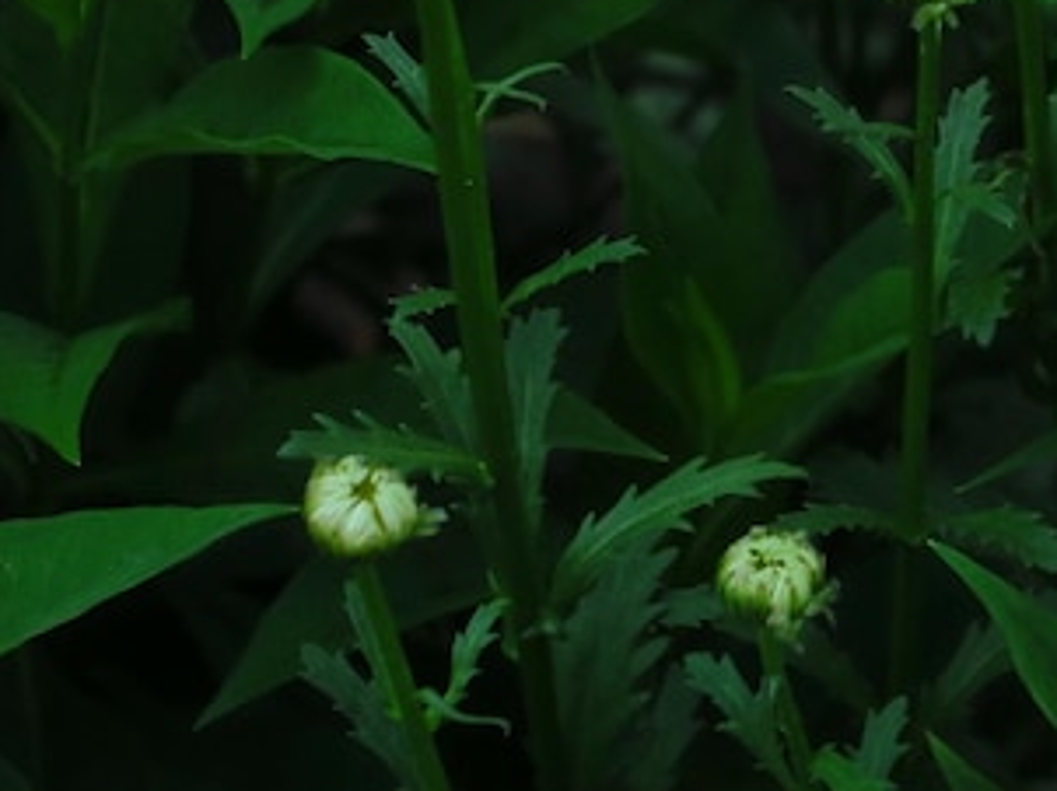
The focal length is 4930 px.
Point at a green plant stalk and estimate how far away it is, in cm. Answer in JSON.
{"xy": [918, 348], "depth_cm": 48.6}
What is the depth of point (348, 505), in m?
0.45
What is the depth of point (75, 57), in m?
0.52
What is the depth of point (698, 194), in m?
0.57
